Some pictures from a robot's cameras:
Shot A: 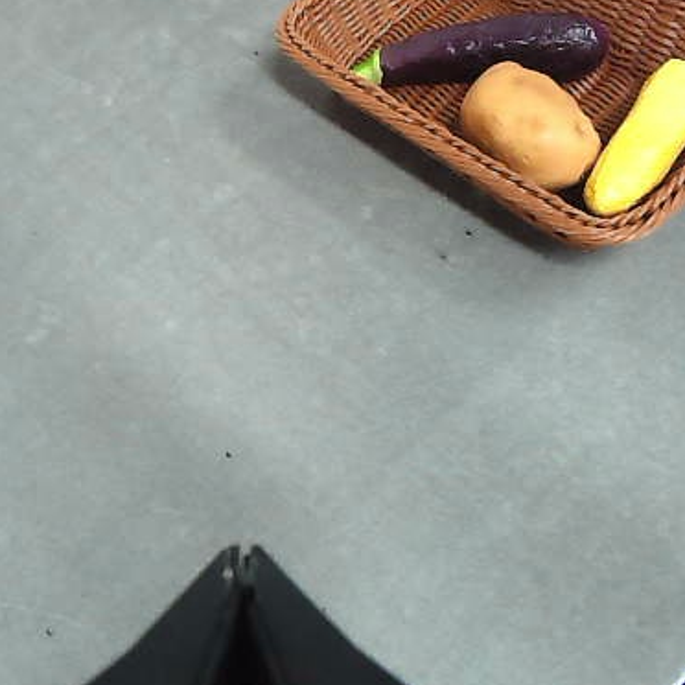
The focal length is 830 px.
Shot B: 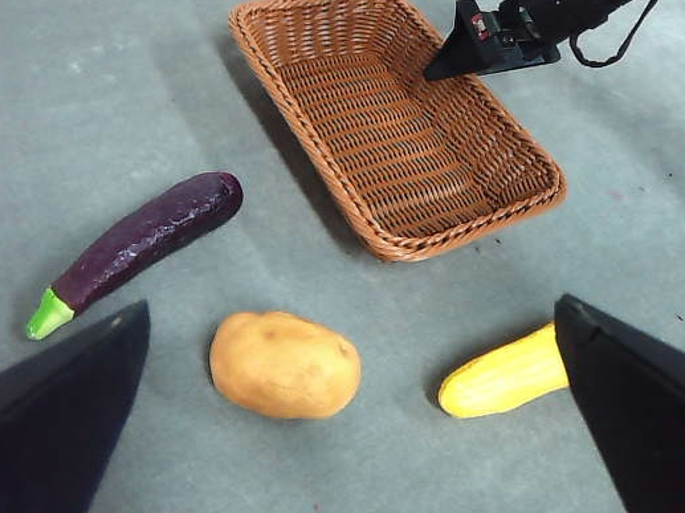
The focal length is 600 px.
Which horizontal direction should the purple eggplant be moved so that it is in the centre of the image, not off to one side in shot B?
Right
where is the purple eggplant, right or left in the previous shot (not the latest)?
Right
